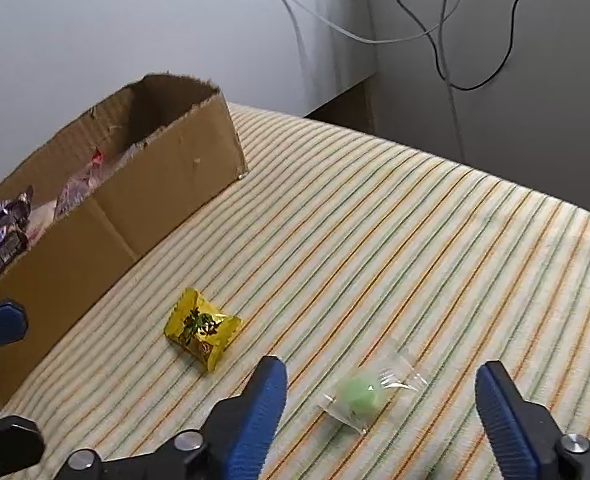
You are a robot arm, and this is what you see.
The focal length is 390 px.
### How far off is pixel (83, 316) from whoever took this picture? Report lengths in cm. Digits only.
21.7

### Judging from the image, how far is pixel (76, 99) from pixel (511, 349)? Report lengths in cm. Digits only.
43.7

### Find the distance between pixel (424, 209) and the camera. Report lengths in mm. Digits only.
198

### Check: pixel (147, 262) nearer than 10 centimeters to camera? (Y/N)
N

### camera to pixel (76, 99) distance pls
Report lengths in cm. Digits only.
34.7

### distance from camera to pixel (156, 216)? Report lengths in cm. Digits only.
23.0

